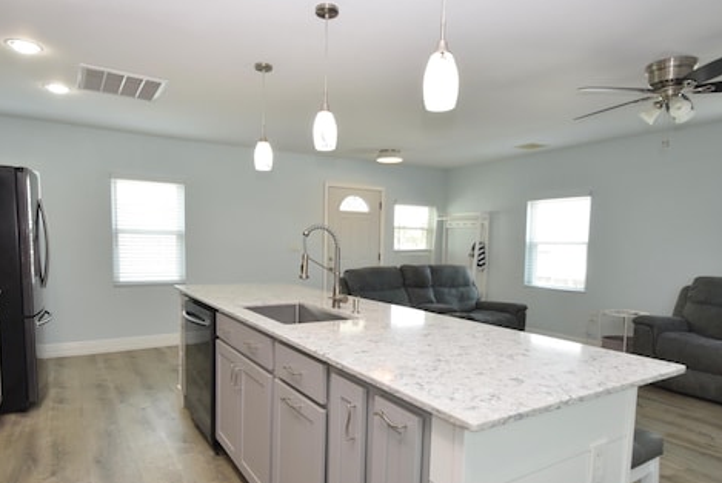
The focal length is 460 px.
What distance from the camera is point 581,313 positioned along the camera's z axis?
5.77 metres

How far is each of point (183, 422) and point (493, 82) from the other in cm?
330

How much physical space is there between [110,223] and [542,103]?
14.7 feet

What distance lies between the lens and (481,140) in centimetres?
549

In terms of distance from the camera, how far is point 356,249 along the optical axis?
693 centimetres

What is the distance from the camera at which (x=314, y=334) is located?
1868 millimetres

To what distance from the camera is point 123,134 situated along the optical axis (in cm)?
505

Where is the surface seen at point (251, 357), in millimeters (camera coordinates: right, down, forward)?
(-527, 560, 2159)

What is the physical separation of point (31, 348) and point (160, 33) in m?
2.38

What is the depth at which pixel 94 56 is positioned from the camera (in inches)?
115

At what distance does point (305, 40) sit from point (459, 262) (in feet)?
17.3

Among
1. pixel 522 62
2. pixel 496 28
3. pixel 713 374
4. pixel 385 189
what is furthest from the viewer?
pixel 385 189

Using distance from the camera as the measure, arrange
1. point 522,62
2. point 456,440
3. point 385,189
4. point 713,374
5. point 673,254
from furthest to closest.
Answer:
point 385,189 → point 673,254 → point 713,374 → point 522,62 → point 456,440

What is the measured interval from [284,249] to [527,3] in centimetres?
448

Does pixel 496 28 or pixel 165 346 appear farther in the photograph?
pixel 165 346

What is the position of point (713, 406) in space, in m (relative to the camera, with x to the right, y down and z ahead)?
(2.87, 1.36, 3.82)

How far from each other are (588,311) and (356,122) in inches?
143

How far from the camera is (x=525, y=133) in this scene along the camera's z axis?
16.8 ft

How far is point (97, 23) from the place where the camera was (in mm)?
2504

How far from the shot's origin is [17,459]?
2.53 m

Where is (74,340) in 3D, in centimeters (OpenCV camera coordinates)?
(-308, 107, 477)

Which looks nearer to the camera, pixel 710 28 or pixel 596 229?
pixel 710 28

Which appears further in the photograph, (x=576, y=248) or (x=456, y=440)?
(x=576, y=248)
